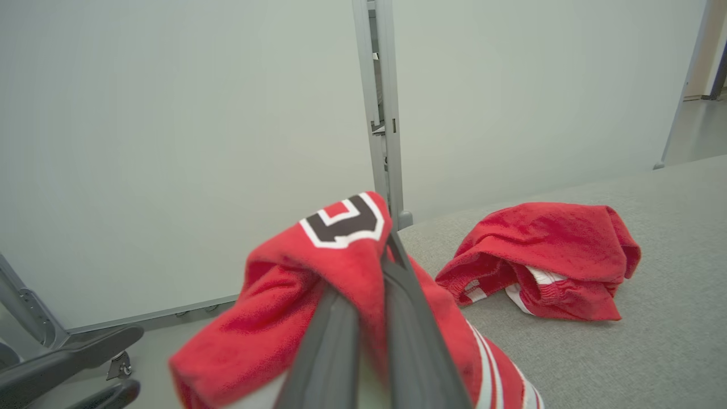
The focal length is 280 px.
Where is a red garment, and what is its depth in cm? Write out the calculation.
Position in the image: (554, 250)
Endpoints: (535, 314), (542, 203)
Size in pixels = sqrt((542 - 535)^2 + (314 - 203)^2) = 111 px
True size ≈ 11.6 cm
Depth = focal length * true size / size in pixels = 280 * 11.6 / 111 = 29.3 cm
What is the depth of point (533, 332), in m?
0.28
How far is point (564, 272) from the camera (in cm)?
25.7
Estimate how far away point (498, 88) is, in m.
0.71
